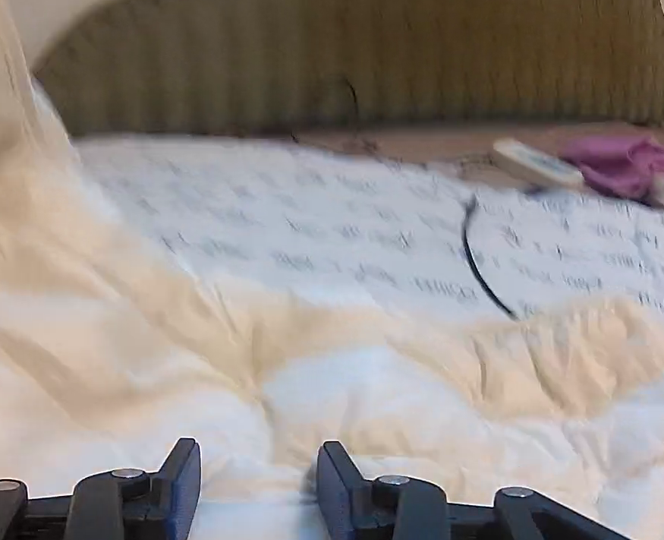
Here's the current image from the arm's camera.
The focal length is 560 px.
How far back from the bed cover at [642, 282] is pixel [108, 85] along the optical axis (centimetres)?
52.9 cm
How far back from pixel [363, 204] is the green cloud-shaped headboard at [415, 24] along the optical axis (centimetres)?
56.6 cm
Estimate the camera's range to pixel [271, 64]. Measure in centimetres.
110.6 cm
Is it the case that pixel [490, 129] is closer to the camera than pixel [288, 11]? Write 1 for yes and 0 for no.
0
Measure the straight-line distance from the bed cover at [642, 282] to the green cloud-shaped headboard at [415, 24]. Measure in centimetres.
92.0 cm
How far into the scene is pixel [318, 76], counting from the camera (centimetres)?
115.2 cm
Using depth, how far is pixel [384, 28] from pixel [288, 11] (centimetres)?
22.2 cm
